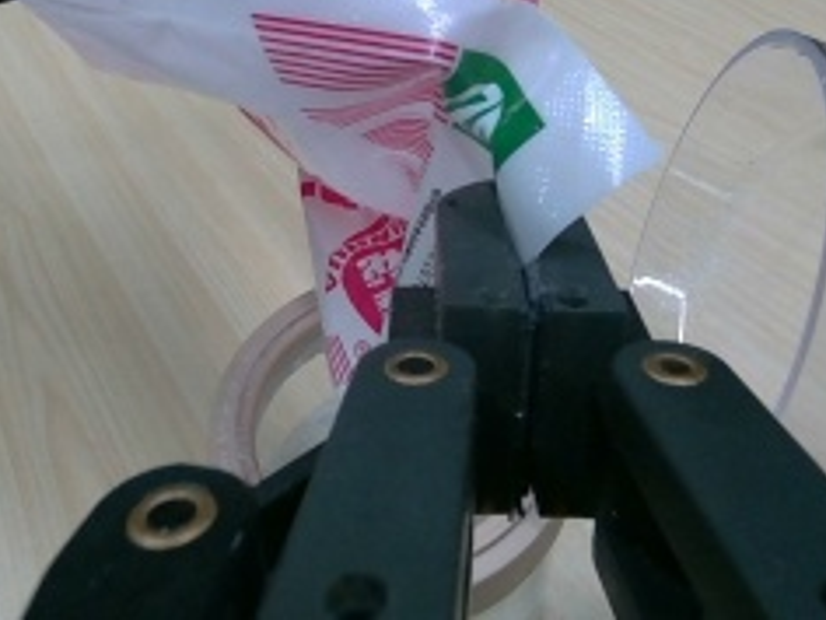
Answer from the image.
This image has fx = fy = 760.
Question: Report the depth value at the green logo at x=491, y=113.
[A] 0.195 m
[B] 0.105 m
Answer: B

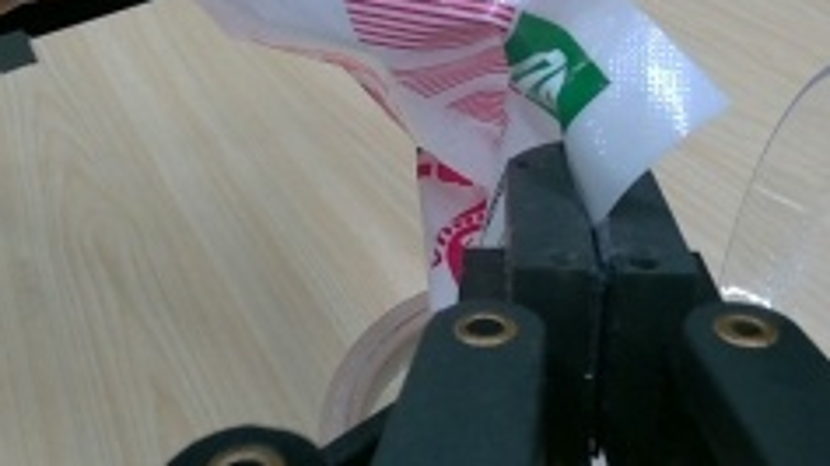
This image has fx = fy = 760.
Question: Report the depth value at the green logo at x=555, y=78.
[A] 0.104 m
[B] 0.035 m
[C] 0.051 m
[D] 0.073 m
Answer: A

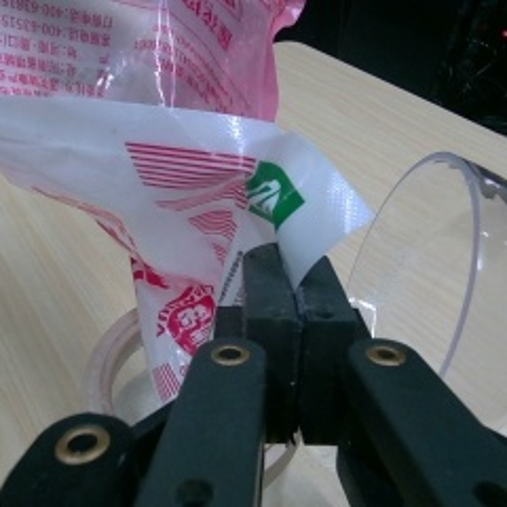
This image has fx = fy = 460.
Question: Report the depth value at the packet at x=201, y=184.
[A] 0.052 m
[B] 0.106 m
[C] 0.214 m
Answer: B

